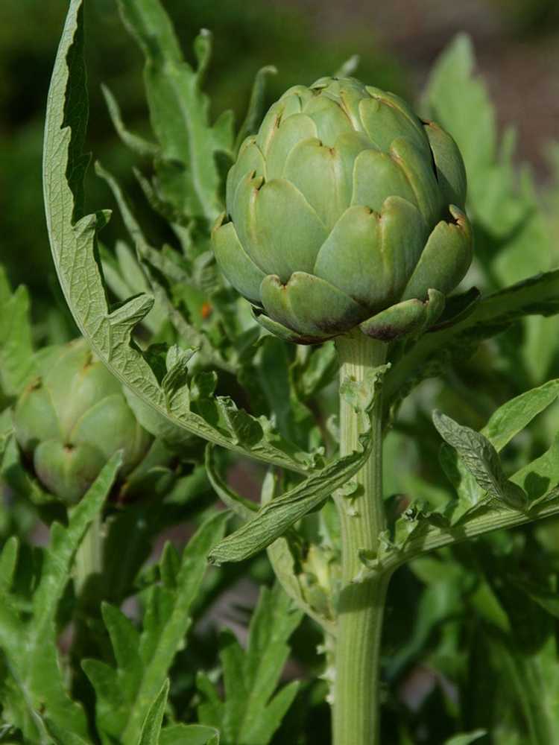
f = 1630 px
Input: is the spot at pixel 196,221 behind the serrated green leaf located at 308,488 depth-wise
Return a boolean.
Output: True
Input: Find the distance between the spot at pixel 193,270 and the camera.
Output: 68.5 cm
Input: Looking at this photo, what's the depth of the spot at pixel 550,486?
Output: 57.2 cm
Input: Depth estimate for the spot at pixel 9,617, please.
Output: 64.2 cm
